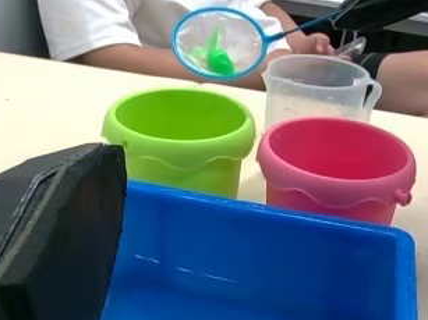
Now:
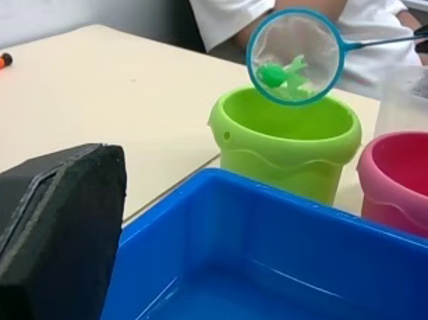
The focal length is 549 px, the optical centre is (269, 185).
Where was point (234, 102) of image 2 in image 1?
[127, 110]
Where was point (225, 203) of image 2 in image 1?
[136, 213]
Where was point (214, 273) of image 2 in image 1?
[134, 283]
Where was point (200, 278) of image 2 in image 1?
[121, 291]
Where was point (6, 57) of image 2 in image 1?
out of view
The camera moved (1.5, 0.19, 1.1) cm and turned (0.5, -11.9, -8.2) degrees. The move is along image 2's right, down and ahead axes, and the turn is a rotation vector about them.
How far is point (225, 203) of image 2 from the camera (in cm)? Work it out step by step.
Match in image 1: (136, 213)
Lens distortion: small
With the camera's turn undone = (136, 213) rotated by (-0.5, 11.9, 8.2) degrees = (249, 206)
Disparity in x = 249 − 225 = 24 px
Pixels from centre = 249 − 269 = -20 px
Depth = (focal length × move right − pixels from centre × move ahead) / disparity = (549 × 1.5 − (-20) × 1.1) / 24 = (823.5 − (-22)) / 24 = 845.5 / 24 = 35.2 cm
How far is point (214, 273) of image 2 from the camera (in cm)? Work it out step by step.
Match in image 1: (134, 283)
Lens distortion: small
With the camera's turn undone = (134, 283) rotated by (-0.5, 11.9, 8.2) degrees = (238, 273)
Disparity in x = 238 − 214 = 24 px
Pixels from centre = 238 − 269 = -31 px
Depth = (focal length × move right − pixels from centre × move ahead) / disparity = (549 × 1.5 − (-31) × 1.1) / 24 = (823.5 − (-34.1)) / 24 = 857.6 / 24 = 35.7 cm
